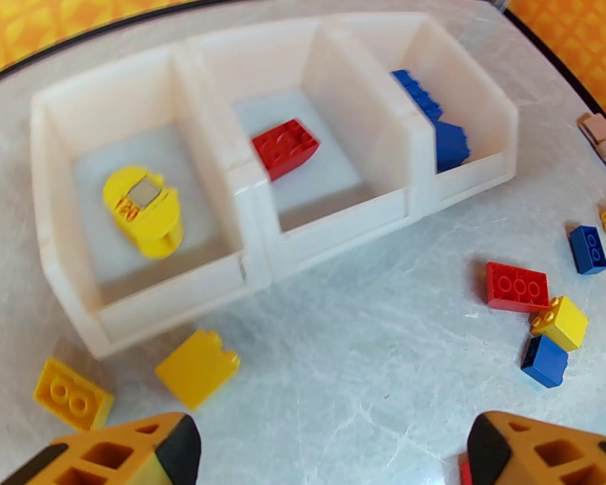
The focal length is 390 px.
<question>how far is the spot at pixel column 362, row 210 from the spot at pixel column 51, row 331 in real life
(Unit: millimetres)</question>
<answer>about 232 mm</answer>
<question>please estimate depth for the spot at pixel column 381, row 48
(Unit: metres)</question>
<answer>about 0.338 m</answer>
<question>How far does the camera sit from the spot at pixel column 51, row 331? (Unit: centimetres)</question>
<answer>about 22.0 cm</answer>
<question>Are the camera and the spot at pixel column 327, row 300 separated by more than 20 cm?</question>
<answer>yes</answer>
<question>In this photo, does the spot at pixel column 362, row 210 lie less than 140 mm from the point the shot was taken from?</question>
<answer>no</answer>
